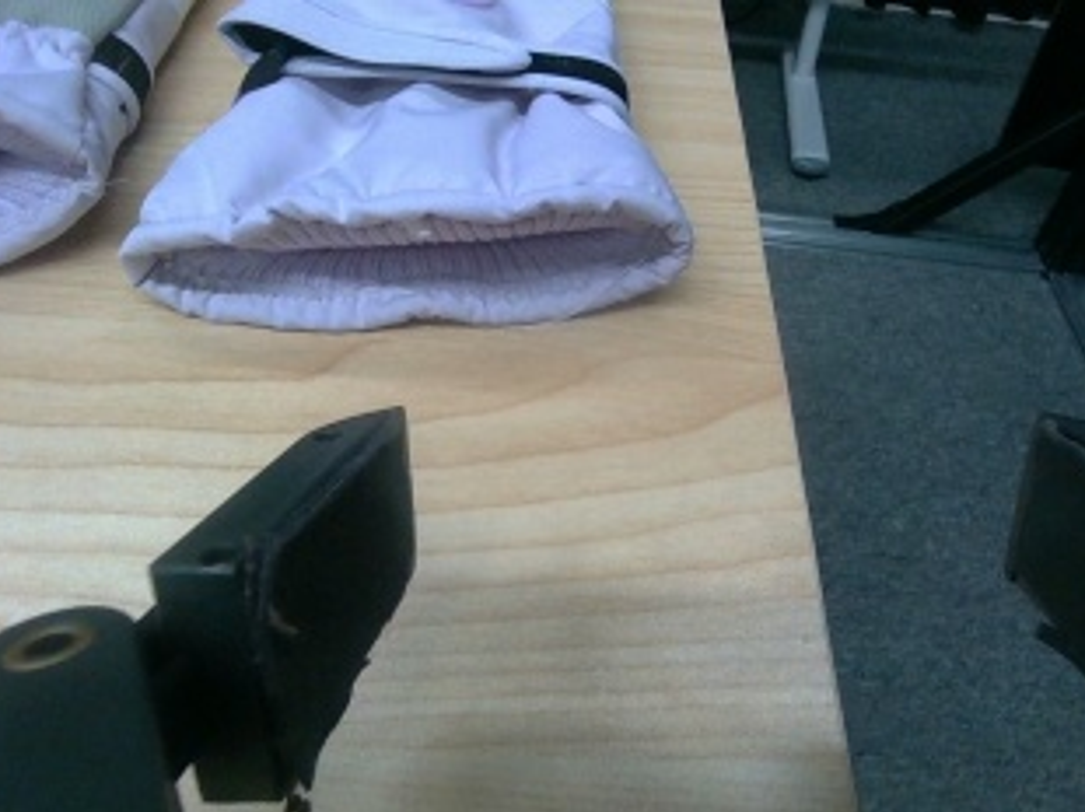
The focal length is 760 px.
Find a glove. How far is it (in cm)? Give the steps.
Location: (421, 180)
Edge pixels: (176, 164), (652, 164)
Span in pixels = 652 - 176 = 476 px
Actual span ≈ 10.2 cm
Depth = focal length · actual span / span in pixels = 760 · 10.2 / 476 = 16.3 cm
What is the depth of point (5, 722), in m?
0.051
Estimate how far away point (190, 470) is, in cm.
14.0
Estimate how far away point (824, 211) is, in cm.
131.7
